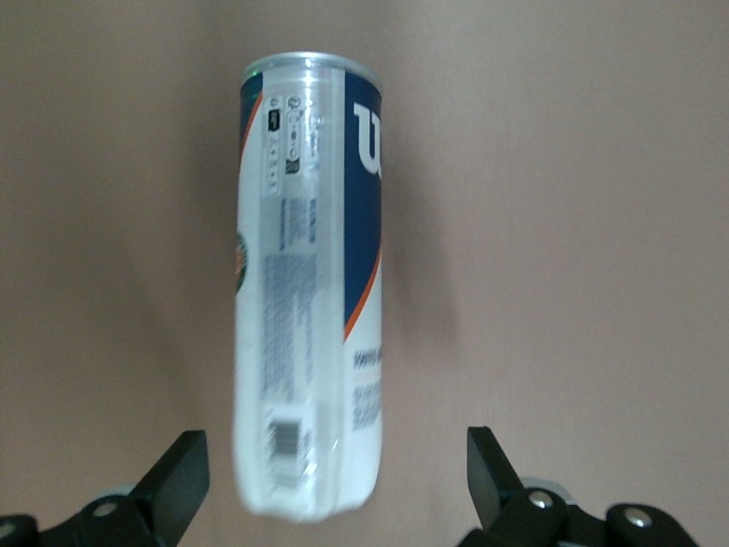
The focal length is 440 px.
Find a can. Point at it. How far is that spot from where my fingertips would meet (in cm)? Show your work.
Where the fingertips would meet: pixel (338, 435), depth ≈ 16.4 cm
Can: pixel (308, 286), depth ≈ 16.6 cm
Forward = object depth − fingertip depth = 16.6 − 16.4 = 0.2 cm
Right of the fingertips ≈ -1.1 cm
Down from the fingertips ≈ -5.5 cm
Straight-line distance = √(forward² + right² + down²) = √(0.2² + (-1.1)² + (-5.5)²) = 5.6 cm
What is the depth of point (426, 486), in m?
0.260
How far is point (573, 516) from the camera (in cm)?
10.0
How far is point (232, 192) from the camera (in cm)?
28.2
